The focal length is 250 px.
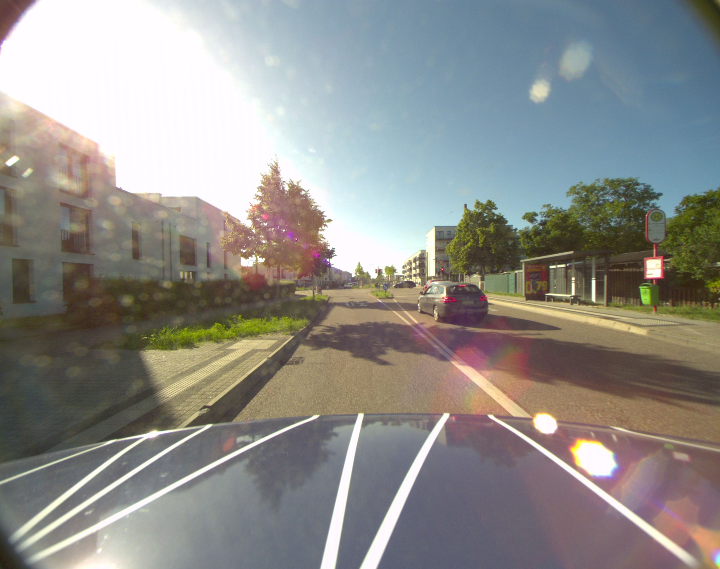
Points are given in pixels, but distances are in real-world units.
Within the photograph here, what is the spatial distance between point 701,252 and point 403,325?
10.9m

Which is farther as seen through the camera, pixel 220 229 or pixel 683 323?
pixel 220 229

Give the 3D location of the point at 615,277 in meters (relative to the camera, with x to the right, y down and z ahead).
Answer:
(11.91, -0.46, 11.83)

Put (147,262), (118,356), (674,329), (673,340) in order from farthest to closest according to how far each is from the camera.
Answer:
(147,262)
(674,329)
(673,340)
(118,356)

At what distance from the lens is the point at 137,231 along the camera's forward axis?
1636cm

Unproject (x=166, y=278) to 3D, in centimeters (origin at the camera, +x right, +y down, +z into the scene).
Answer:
(-1433, -63, 1860)

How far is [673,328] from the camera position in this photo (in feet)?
22.3

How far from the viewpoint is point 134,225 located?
16199 mm

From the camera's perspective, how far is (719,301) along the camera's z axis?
8215 millimetres

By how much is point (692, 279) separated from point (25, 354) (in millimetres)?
19146

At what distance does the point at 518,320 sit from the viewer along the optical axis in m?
9.89

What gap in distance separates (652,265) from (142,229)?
1015 inches

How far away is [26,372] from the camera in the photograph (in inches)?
172

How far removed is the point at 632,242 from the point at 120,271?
149ft

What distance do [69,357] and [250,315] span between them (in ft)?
19.8

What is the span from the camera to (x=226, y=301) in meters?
15.4

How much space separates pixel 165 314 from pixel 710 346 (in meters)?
16.6

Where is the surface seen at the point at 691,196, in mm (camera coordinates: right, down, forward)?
(37319, -10300, 28548)

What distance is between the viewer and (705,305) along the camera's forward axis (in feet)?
28.3

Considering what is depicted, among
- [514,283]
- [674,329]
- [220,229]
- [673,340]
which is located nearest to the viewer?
[673,340]

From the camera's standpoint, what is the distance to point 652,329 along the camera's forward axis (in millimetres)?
6855

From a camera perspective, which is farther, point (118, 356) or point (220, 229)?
point (220, 229)

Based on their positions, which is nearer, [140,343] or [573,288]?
[140,343]
